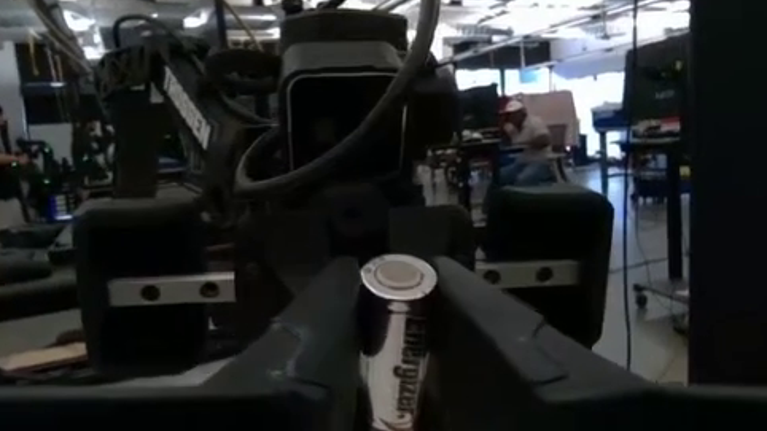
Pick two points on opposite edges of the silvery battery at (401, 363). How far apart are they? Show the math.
Physical size ≈ 1.2 cm
Edge pixels: (364, 362), (426, 364)
Apparent size = √((426 − 364)² + (364 − 362)²) = 62 px
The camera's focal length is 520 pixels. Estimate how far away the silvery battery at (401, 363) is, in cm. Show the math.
Distance from the camera = focal length × physical size ÷ apparent size = 520 × 1.2 ÷ 62 = 10.1 cm
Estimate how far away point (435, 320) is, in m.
0.099
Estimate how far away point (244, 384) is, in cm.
5.7
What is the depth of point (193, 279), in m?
0.181
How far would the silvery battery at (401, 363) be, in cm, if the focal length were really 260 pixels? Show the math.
Distance from the camera = focal length × physical size ÷ apparent size = 260 × 1.2 ÷ 62 = 5.0 cm
